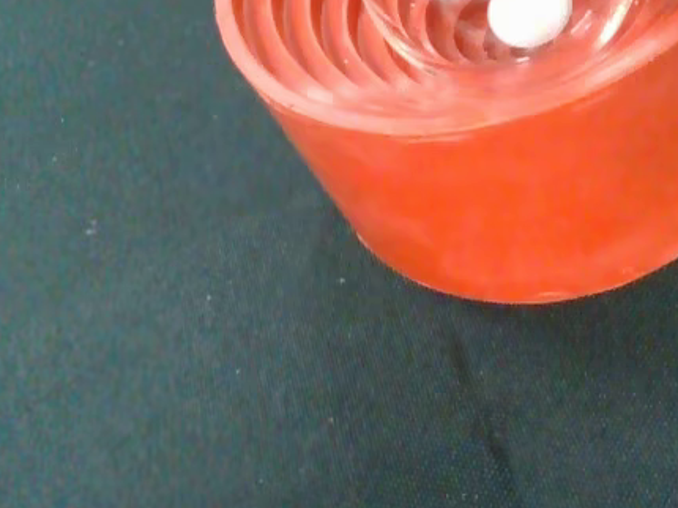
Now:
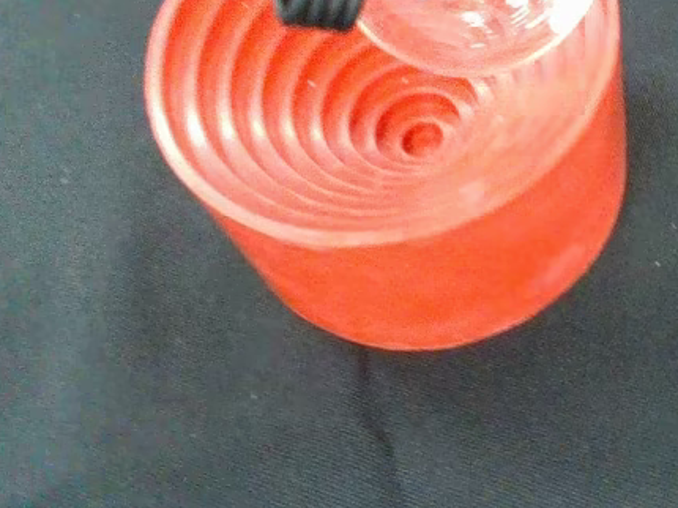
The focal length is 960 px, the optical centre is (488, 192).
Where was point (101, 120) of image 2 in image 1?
[170, 127]
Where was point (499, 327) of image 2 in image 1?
[672, 252]
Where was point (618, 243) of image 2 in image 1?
out of view
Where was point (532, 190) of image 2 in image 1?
out of view
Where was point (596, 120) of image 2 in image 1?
out of view
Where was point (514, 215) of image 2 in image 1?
out of view
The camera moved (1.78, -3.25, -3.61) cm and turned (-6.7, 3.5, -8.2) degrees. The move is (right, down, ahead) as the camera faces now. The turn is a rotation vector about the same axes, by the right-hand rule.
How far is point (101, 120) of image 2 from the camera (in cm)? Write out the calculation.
Same point in image 1: (170, 127)
Lens distortion: small
With the camera's turn undone = (170, 127) rotated by (6.7, -3.5, 8.2) degrees = (119, -41)
Parallax in y = -41 - 120 = -161 px
Pixels from centre = -41 - 192 = -233 px
Depth = (focal length · move down - pixels from centre · move ahead) / parallax = (960 · (-3.25) - (-233) · (-3.61)) / (-161) = (-3120 - 841.13) / (-161) = -3961.13 / (-161) = 24.6 cm
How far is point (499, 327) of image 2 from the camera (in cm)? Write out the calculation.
Same point in image 1: (672, 252)
Lens distortion: small
With the camera's turn undone = (672, 252) rotated by (6.7, -3.5, 8.2) degrees = (609, 161)
Parallax in y = 161 - 327 = -166 px
Pixels from centre = 161 - 192 = -31 px
Depth = (focal length · move down - pixels from centre · move ahead) / parallax = (960 · (-3.25) - (-31) · (-3.61)) / (-166) = (-3120 - 111.91) / (-166) = -3231.91 / (-166) = 19.5 cm
